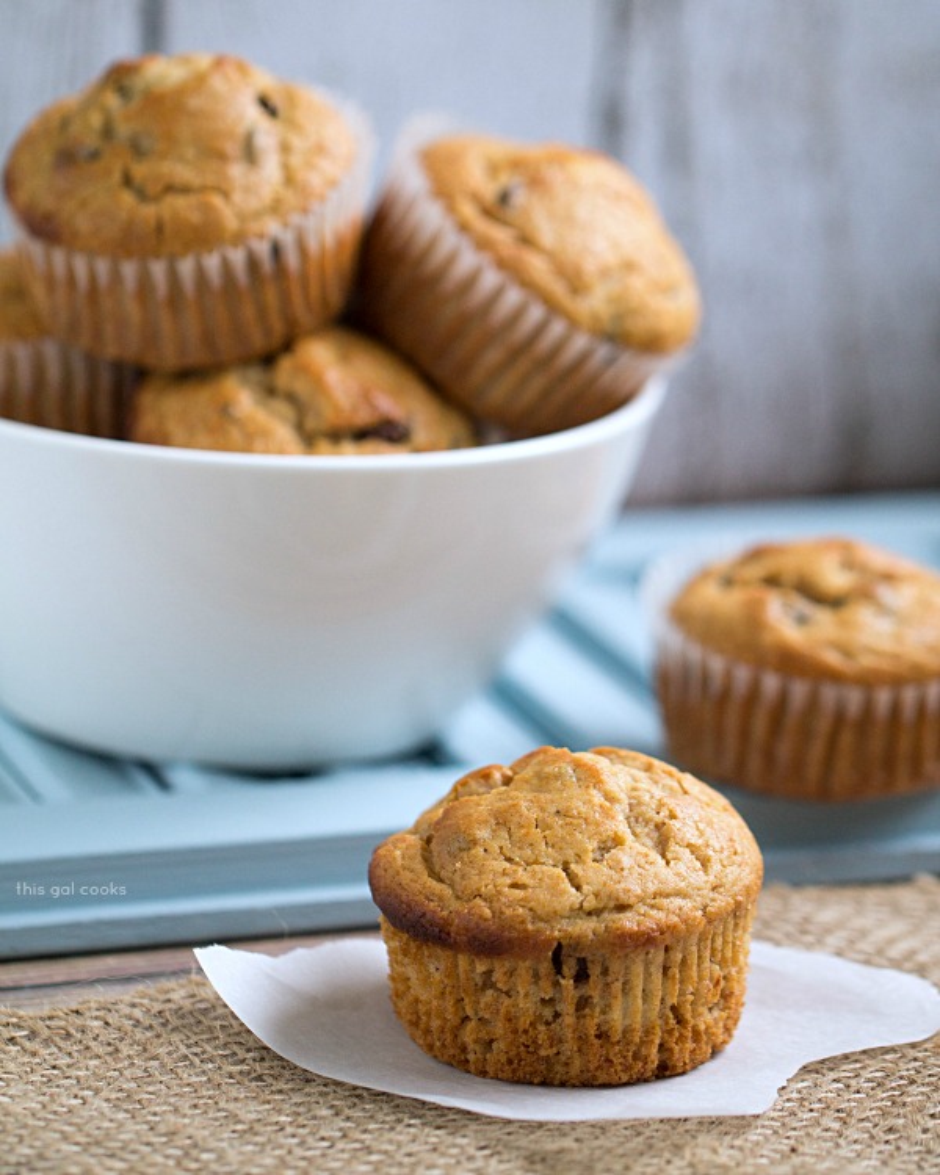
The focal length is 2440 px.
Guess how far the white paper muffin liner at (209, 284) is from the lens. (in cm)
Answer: 53.1
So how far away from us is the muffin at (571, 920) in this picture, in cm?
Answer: 42.4
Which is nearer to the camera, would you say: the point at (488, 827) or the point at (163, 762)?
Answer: point at (488, 827)
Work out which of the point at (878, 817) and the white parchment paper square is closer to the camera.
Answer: white parchment paper square
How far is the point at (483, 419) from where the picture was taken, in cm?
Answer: 57.5
